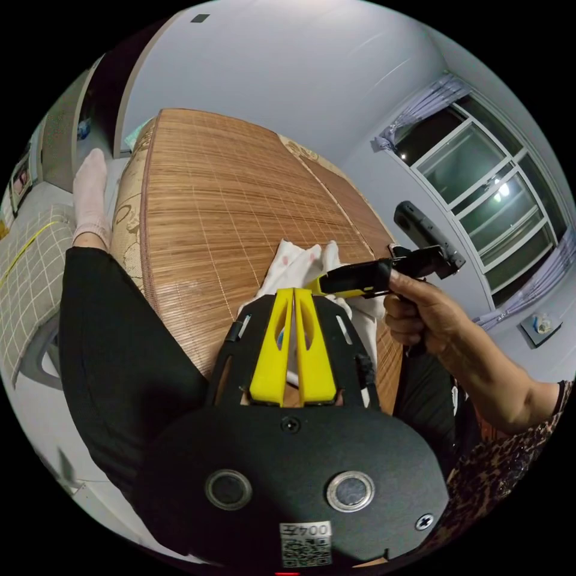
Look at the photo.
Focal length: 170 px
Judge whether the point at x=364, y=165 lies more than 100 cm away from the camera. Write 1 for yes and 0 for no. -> 1
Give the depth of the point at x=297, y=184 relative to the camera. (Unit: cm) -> 78.6
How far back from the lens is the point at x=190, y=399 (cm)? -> 20.2
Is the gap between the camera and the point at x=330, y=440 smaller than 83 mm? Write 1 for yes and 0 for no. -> 1
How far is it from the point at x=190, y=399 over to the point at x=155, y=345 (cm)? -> 9.9
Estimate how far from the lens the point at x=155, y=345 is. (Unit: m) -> 0.204
